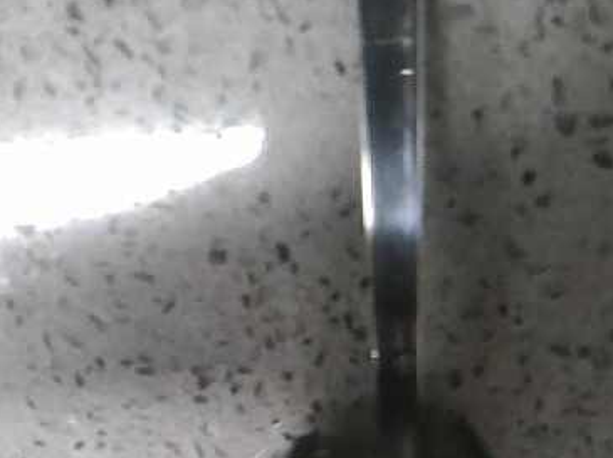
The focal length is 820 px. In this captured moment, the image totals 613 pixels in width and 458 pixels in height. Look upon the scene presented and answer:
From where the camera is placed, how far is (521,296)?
0.115 metres

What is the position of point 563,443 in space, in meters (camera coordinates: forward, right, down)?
(0.122, 0.039, 0.033)

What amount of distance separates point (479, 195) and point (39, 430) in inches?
2.89

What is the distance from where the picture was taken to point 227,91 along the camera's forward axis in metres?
0.108

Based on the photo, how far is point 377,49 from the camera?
0.339 ft

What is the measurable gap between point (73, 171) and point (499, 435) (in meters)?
0.072

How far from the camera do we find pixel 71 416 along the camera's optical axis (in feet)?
0.410

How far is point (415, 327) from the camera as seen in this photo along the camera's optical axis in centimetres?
11.7

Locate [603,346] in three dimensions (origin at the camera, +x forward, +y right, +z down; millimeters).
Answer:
(116, 43, 17)

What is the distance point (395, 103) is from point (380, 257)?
0.85 inches

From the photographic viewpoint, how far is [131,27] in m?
0.106

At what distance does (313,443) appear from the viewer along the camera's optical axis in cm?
10.6

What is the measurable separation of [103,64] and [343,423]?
60 millimetres

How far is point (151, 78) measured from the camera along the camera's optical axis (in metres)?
0.108

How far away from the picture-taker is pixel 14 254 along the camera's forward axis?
0.117 meters

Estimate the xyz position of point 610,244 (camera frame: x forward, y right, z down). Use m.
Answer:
(0.111, 0.042, 0.002)

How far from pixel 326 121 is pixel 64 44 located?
1.33 inches

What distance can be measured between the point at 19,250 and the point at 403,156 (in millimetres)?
54
